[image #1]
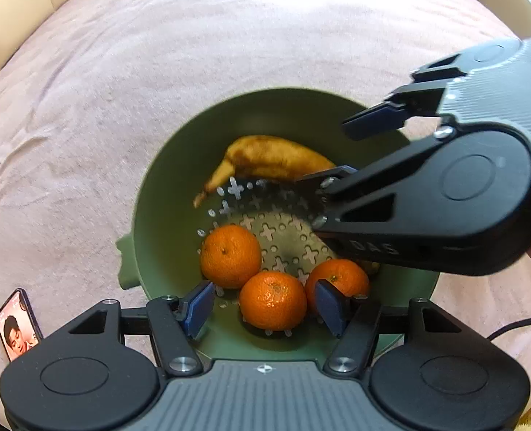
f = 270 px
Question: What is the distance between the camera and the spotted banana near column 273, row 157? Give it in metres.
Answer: 0.210m

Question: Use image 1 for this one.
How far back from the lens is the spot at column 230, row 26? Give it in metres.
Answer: 0.384m

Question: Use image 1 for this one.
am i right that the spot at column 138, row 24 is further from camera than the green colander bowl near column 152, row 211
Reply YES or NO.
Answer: YES

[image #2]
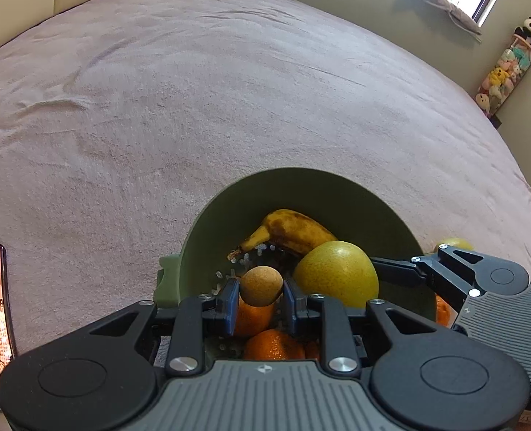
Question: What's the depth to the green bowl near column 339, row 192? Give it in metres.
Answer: 0.238m

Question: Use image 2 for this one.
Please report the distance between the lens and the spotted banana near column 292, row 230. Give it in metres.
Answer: 0.232m

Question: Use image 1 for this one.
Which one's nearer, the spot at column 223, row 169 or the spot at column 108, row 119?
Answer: the spot at column 223, row 169

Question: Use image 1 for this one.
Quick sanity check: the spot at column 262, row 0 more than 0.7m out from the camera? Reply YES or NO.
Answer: NO

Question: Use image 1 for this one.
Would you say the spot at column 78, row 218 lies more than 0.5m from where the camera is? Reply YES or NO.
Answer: NO

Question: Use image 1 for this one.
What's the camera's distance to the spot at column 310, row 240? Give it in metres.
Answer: 0.228m

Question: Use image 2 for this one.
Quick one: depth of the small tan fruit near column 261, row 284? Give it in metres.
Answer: 0.145m

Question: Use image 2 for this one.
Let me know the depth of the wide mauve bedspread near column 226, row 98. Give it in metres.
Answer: 0.389m

